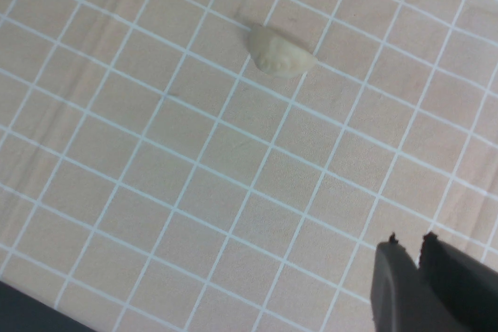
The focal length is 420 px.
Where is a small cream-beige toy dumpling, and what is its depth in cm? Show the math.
Position in the image: (282, 60)
Endpoints: (248, 39), (303, 72)
Size in pixels = sqrt((303 - 248)^2 + (72 - 39)^2) = 64 px
Physical size ≈ 5.4 cm
Depth = focal length * physical size / size in pixels = 420 * 5.4 / 64 = 35.4 cm
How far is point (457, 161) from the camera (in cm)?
35.1
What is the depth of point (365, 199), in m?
0.345
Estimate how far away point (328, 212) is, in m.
0.343
